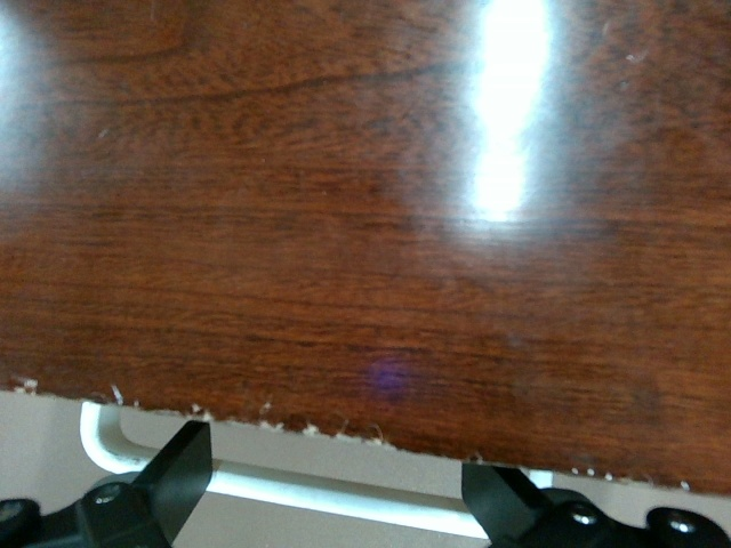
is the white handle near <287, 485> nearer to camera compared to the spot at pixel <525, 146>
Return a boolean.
false
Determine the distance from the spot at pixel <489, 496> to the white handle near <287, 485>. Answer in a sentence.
A string stretched from the spot at pixel <489, 496> to the white handle near <287, 485> would measure 2.8 inches.
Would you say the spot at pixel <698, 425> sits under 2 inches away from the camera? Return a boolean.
false
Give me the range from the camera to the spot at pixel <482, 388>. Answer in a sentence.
The distance from the camera to the spot at pixel <482, 388> comes out to 3.8 inches.
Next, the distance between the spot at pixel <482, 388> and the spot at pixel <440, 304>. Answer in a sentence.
A straight line from the spot at pixel <482, 388> to the spot at pixel <440, 304> would be 0.8 inches long.
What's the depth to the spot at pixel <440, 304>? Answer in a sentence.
The spot at pixel <440, 304> lies at roughly 4.0 inches from the camera.
